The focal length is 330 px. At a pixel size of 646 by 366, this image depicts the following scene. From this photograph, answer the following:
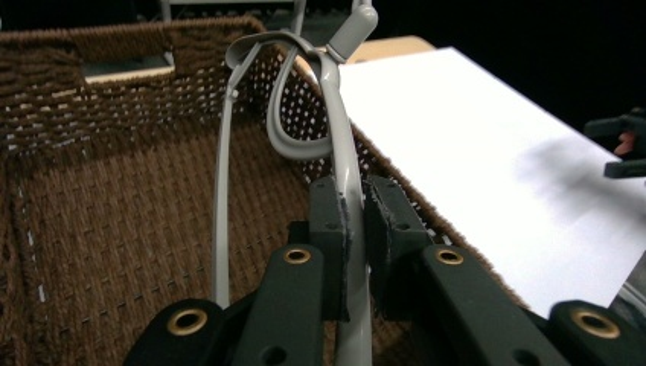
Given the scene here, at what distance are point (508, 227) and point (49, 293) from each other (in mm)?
482

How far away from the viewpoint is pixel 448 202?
1.425 feet

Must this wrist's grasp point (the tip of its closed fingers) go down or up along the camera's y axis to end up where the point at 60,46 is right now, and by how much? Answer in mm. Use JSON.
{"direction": "up", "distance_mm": 123}

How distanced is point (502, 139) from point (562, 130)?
0.174m

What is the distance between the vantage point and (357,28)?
0.532 feet

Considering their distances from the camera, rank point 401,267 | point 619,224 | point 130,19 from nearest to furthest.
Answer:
point 401,267 < point 619,224 < point 130,19

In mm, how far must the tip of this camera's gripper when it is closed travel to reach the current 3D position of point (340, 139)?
26

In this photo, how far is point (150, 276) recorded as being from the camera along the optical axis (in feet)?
0.899

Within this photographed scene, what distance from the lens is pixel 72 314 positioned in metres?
0.244

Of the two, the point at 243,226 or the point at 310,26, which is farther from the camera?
the point at 310,26

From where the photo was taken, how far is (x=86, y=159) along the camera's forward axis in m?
0.333

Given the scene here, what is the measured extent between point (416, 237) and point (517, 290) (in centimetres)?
36.1

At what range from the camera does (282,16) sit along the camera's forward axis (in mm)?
2204

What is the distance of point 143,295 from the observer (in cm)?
26.4

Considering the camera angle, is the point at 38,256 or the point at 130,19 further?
the point at 130,19

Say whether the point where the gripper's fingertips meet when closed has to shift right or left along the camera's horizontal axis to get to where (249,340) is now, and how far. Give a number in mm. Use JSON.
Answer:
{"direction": "left", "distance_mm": 21}

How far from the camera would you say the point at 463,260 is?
0.232ft

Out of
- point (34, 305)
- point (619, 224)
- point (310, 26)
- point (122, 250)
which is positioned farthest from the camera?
point (310, 26)

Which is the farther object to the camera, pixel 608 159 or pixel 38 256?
pixel 608 159

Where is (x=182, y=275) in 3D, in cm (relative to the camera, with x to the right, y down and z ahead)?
(-12.0, 7.8, 28.0)

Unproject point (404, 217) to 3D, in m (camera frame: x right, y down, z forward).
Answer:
(0.021, 0.009, 0.084)

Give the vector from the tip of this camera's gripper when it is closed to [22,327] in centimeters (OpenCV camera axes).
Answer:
(-19.7, 8.2, 9.1)

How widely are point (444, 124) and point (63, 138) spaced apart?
519mm

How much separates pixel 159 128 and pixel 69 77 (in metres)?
0.101

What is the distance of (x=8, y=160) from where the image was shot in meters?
0.308

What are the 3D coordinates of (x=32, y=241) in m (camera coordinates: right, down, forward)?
(-0.240, 0.048, 0.270)

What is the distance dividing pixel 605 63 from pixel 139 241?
115.5 cm
